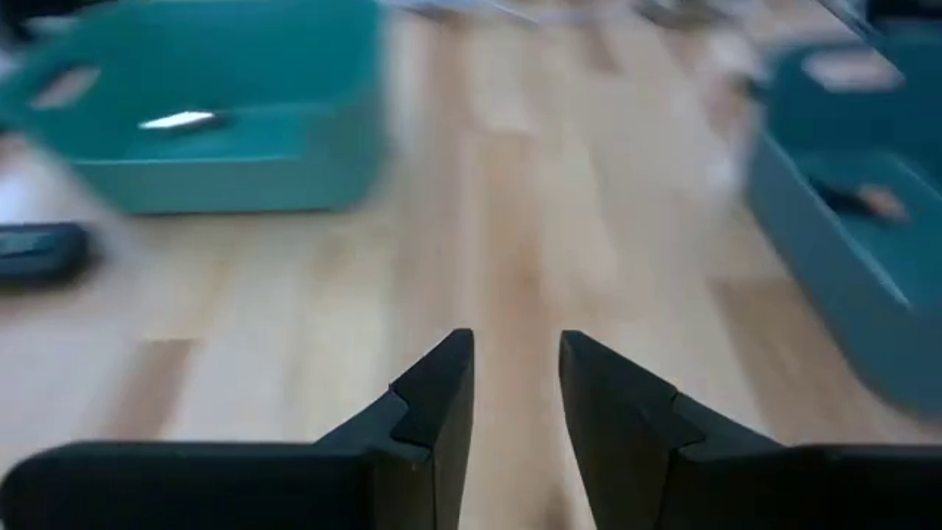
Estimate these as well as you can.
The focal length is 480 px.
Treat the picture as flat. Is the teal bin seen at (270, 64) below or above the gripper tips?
above

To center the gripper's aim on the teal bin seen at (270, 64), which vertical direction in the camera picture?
up

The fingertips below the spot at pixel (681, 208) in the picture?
yes

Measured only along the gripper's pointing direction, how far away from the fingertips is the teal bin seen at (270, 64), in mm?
279mm

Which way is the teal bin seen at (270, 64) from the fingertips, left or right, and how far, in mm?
161mm to the left

